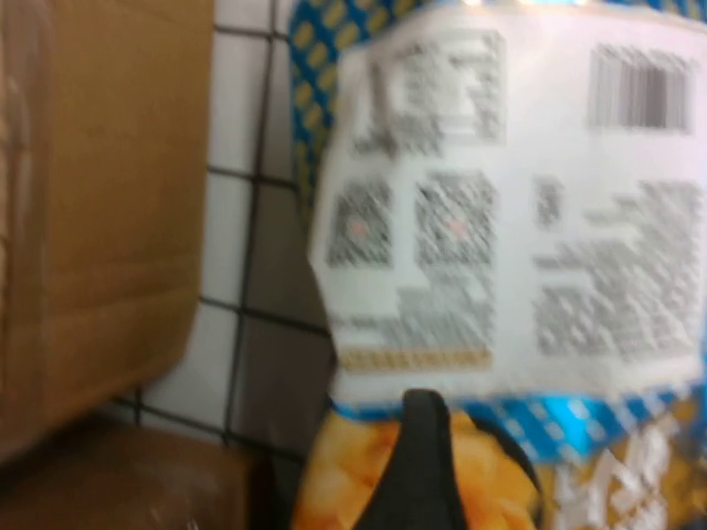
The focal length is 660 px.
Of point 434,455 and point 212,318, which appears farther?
point 212,318

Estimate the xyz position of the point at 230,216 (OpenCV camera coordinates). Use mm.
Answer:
(-46, -22, 255)

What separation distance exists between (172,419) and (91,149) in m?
0.129

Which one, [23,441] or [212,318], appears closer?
[23,441]

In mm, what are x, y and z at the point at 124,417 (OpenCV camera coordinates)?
(-95, 60, 281)

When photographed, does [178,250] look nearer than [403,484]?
No

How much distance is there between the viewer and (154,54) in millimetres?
207

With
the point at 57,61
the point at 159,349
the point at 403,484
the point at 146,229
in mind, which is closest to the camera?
the point at 403,484

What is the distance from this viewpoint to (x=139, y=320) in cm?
22.2

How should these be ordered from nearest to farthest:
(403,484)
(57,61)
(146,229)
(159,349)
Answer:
(403,484)
(57,61)
(146,229)
(159,349)

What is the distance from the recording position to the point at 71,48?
17.0cm

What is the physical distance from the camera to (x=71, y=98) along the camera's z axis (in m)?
0.173

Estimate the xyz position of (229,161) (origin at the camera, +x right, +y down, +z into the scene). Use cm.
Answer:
(-4.6, -4.3, 25.3)

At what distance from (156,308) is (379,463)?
101 millimetres

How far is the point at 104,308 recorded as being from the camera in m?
0.202

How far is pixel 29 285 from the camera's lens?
16.9 cm

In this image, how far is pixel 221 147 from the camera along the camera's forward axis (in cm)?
25.4

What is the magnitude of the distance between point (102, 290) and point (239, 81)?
9.6 centimetres

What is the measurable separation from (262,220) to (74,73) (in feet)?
0.301

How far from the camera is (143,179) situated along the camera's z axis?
8.32 inches

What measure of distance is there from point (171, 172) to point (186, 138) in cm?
1.4

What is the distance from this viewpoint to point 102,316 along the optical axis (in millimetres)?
202

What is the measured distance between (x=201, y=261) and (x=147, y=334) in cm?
4.1
